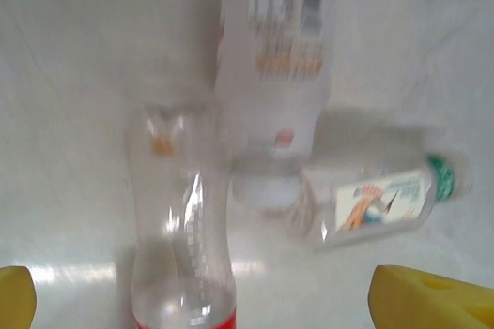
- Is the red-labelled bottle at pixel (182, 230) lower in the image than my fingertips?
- No.
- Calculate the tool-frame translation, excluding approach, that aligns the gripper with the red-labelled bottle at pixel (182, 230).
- Go 1.0 cm left and 6.4 cm down.
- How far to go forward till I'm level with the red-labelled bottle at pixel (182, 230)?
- I'd say 10.2 cm.
